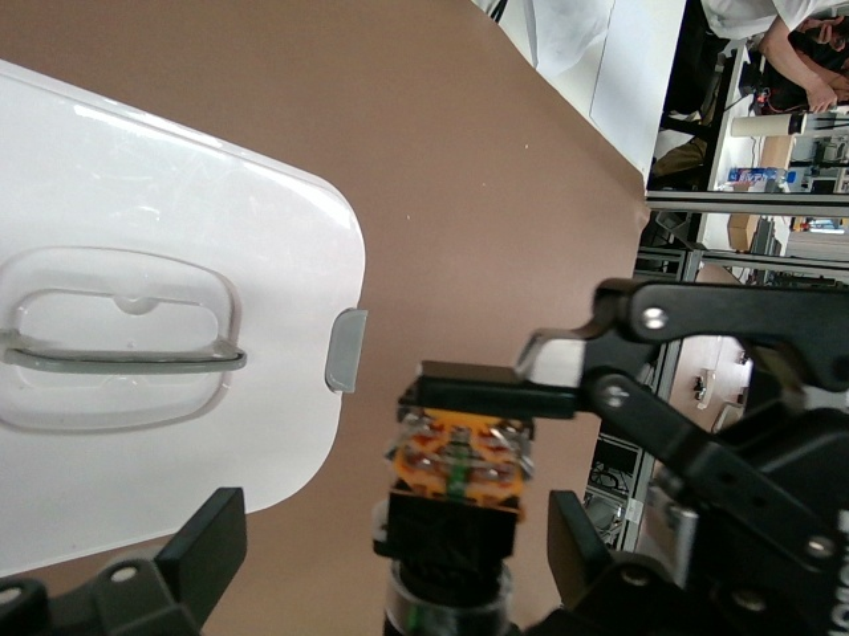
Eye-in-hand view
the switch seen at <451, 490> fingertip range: 2 cm
